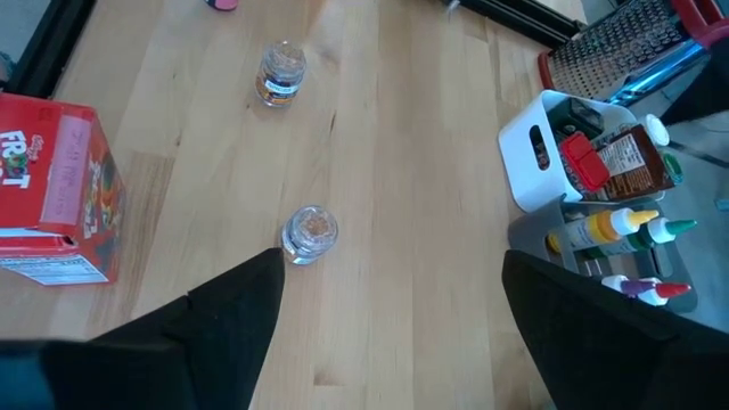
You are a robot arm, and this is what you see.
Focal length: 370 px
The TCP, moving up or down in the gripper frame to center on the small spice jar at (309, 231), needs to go 2.6 inches down.
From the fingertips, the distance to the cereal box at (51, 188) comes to 6.4 inches.
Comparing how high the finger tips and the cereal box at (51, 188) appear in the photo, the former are lower.
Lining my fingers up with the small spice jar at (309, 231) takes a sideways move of 2.0 inches left.
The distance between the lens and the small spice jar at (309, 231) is 11.2 inches.
